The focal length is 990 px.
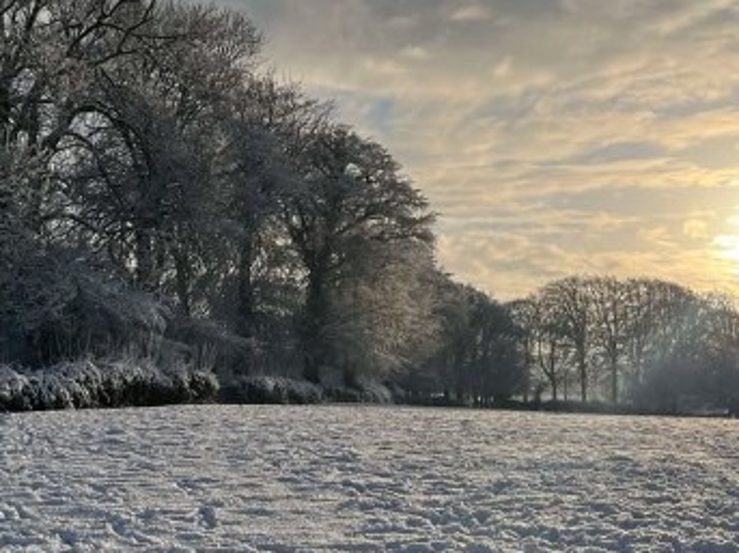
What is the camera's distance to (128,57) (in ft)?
91.3

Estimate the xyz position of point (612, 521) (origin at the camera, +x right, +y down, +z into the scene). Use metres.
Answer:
(1.99, 2.02, 8.31)

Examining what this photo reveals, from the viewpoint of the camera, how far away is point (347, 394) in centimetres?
3739

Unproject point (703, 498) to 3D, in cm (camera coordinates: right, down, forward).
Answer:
(316, 211, 968)

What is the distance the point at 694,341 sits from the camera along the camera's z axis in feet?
227

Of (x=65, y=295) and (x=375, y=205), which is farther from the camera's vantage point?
(x=375, y=205)

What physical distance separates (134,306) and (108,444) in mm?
11305

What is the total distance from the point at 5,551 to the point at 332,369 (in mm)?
35102

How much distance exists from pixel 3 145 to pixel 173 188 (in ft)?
19.8

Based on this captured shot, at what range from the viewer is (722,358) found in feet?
214

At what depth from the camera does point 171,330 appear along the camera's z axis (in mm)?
29433

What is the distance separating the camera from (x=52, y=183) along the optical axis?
25166 mm

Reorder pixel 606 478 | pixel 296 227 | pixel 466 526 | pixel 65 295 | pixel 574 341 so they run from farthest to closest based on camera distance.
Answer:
pixel 574 341 > pixel 296 227 > pixel 65 295 > pixel 606 478 > pixel 466 526

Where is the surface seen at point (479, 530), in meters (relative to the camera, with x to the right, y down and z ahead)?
(0.86, 2.01, 7.89)

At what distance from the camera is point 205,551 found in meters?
7.01

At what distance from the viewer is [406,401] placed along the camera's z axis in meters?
49.3

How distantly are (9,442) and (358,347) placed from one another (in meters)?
29.3

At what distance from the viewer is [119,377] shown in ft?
65.2

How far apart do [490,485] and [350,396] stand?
27.4 meters

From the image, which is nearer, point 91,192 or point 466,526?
point 466,526

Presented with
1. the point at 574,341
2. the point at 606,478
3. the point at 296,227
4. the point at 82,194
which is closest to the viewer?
the point at 606,478

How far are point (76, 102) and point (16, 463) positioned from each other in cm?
1661

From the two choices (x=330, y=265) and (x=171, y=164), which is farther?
(x=330, y=265)
